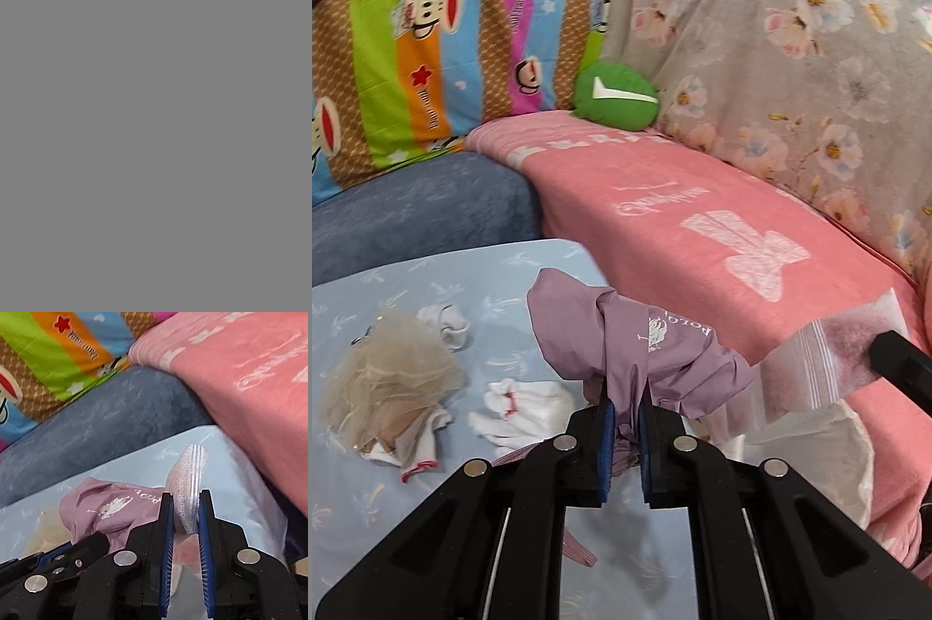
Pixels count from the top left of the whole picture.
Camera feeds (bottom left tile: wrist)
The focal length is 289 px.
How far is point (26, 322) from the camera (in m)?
0.84
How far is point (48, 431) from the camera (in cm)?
94.6
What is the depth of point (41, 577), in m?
0.06
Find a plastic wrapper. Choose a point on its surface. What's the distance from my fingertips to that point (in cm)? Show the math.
Where the fingertips would meet: pixel (189, 513), depth ≈ 12.9 cm
Plastic wrapper: pixel (187, 479), depth ≈ 12.1 cm
Ahead = object depth - fingertip depth = 12.1 - 12.9 = -0.8 cm
Right of the fingertips ≈ -0.1 cm
Down from the fingertips ≈ -1.7 cm
Total distance = sqrt(ahead^2 + right^2 + down^2) = sqrt((-0.8)^2 + (-0.1)^2 + (-1.7)^2) = 1.9 cm
